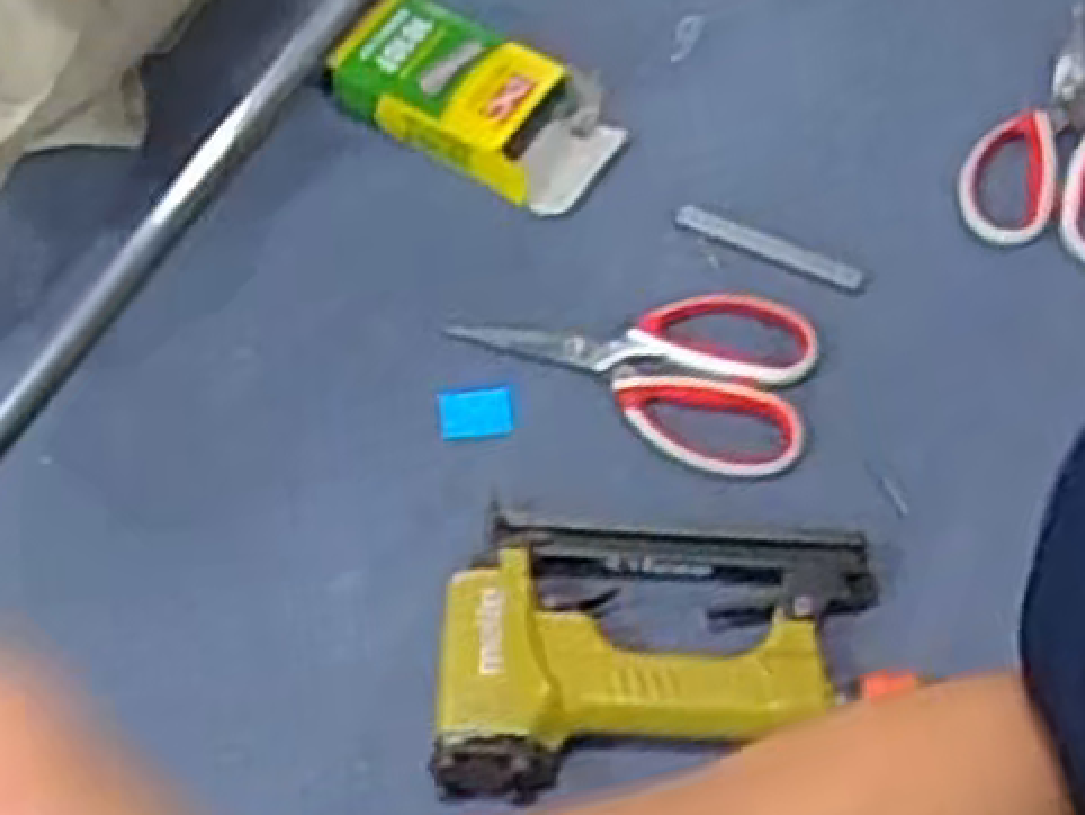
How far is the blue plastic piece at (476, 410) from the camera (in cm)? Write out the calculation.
Edge pixels: (438, 414), (515, 414)
True size ≈ 3.9 cm
Size in pixels = 515 - 438 = 77 px
Focal length ≈ 1660 px
Distance = focal length * true size / size in pixels = 1660 * 3.9 / 77 = 84.1 cm
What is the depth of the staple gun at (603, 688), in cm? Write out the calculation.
Edge pixels: (442, 602), (873, 602)
True size ≈ 19.5 cm
Size in pixels = 873 - 442 = 431 px
Distance = focal length * true size / size in pixels = 1660 * 19.5 / 431 = 75.1 cm
